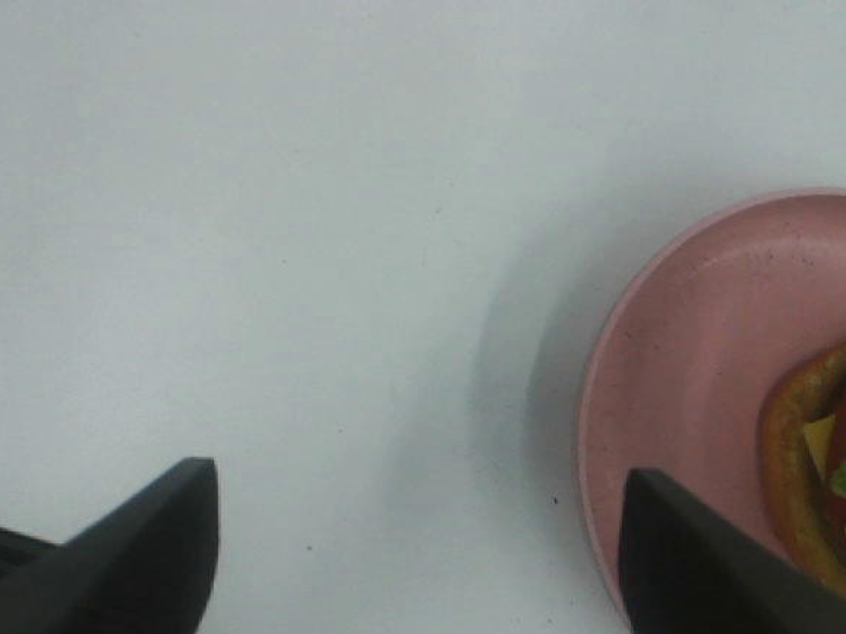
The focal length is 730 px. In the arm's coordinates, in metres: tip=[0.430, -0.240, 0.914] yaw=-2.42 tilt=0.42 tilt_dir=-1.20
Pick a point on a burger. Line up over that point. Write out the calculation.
Burger: pixel (839, 469)
Going straight down, the gripper lands at: (364, 436)
Offset right in the image ≈ 0.136 m
Offset up in the image ≈ -0.001 m
Image right, in the arm's axes = (cos(yaw), sin(yaw)) = (cos(-2.42), sin(-2.42)) = (-0.751, -0.661)
Image up, in the arm's axes = (-sin(yaw), cos(yaw)) = (0.661, -0.751)
Move = offset right × image right + offset up × image up = 0.136 × (-0.751, -0.661) + (-0.001) × (0.661, -0.751) = (-0.103, -0.089) m
New position = tip + move = (0.430, -0.240) + (-0.103, -0.089) = (0.327, -0.329) m
Distance to move = √((-0.103)² + (-0.089)²) = 0.136 m
Lined up to begin with (within 0.02 m)? 0.136 ≥ 0.02, so no
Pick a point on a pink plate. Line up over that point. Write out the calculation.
Pink plate: pixel (679, 368)
Going straight down, the gripper lands at: (364, 436)
Offset right in the image ≈ 0.116 m
Offset up in the image ≈ 0.027 m
Image right, in the arm's axes = (cos(yaw), sin(yaw)) = (cos(-2.42), sin(-2.42)) = (-0.751, -0.661)
Image up, in the arm's axes = (-sin(yaw), cos(yaw)) = (0.661, -0.751)
Move = offset right × image right + offset up × image up = 0.116 × (-0.751, -0.661) + 0.027 × (0.661, -0.751) = (-0.069, -0.097) m
New position = tip + move = (0.430, -0.240) + (-0.069, -0.097) = (0.361, -0.337) m
Distance to move = √((-0.069)² + (-0.097)²) = 0.119 m
Lined up to begin with (within 0.02 m)? 0.119 ≥ 0.02, so no
